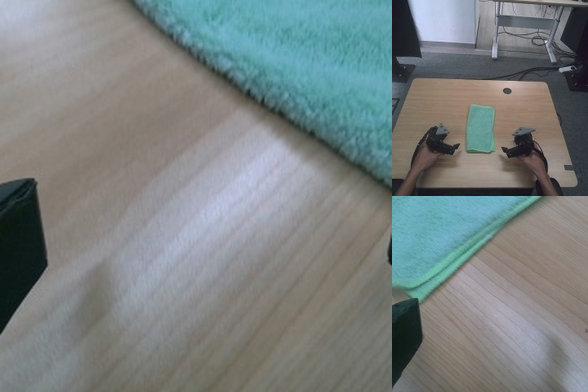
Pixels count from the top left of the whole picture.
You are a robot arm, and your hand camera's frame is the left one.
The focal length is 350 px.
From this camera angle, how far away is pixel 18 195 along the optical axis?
0.076 meters

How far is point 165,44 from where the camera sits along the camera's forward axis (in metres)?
0.168

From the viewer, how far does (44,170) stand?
0.138 m

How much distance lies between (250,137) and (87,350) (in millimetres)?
98

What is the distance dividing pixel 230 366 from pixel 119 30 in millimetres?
156

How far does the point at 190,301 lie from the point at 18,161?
0.286 ft

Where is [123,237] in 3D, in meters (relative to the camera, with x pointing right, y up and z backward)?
(-0.026, -0.015, -0.126)

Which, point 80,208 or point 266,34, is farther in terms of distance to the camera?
point 266,34

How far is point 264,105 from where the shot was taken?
15.2cm

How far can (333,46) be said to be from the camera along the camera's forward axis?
16.9 centimetres

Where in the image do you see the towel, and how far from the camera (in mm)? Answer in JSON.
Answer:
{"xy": [369, 90], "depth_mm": 156}

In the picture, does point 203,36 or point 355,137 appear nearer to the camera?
point 355,137

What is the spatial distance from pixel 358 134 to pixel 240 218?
6.2 centimetres

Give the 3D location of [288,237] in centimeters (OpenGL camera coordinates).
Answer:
(3.3, -1.5, -12.7)

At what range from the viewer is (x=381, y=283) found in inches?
4.71

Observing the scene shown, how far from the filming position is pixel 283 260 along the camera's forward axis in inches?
4.84

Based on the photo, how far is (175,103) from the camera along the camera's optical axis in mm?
153

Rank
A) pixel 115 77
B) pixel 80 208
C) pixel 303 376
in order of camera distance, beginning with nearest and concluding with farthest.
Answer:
pixel 303 376, pixel 80 208, pixel 115 77
